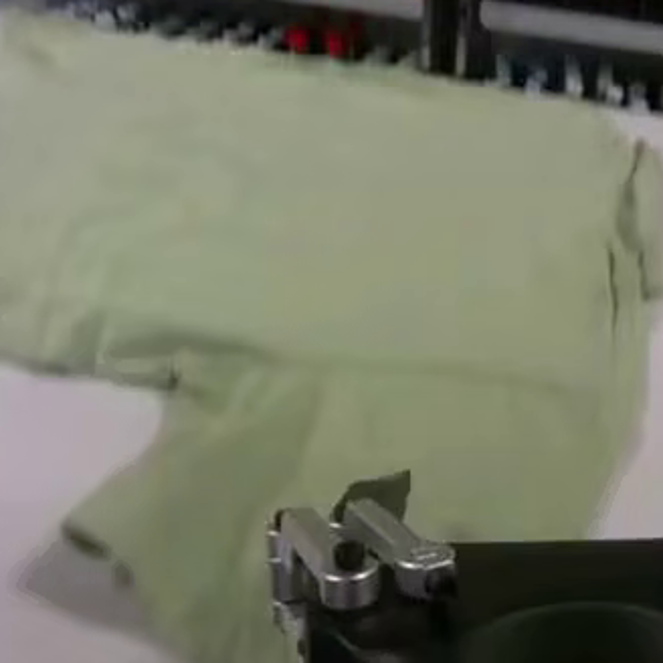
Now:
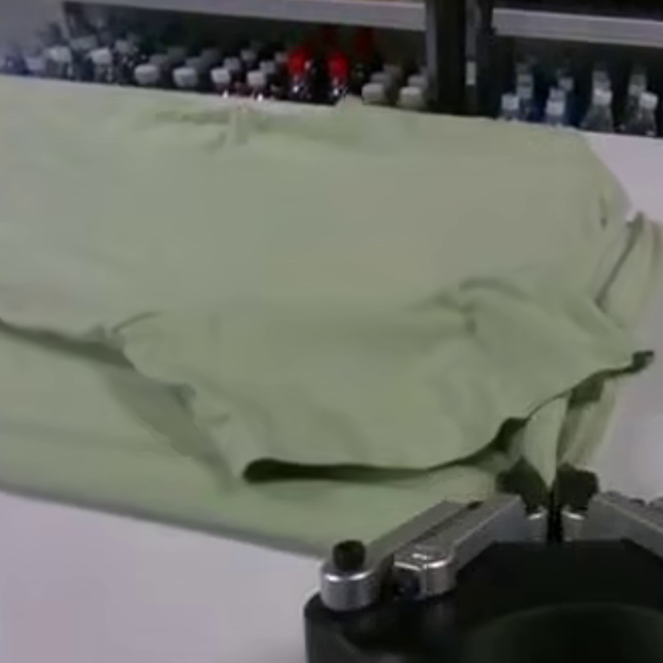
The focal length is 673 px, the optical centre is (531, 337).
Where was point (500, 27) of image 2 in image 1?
[485, 20]
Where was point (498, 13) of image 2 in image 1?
[485, 7]
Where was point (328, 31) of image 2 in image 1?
[321, 13]
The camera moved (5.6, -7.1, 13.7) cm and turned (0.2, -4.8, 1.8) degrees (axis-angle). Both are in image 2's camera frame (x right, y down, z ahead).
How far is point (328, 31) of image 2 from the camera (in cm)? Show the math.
Match in image 1: (321, 13)
Lens distortion: small
Corrected for the turn = (321, 13) rotated by (-0.2, 4.8, -1.8) degrees = (372, 29)
Disparity in x = 372 - 328 = 44 px
Pixels from centre = 372 - 531 = -159 px
Depth = (focal length * move right - pixels from centre * move ahead) / disparity = (673 * 5.6 - (-159) * 13.7) / 44 = (3768.8 - (-2178.3)) / 44 = 5947.1 / 44 = 135.2 cm
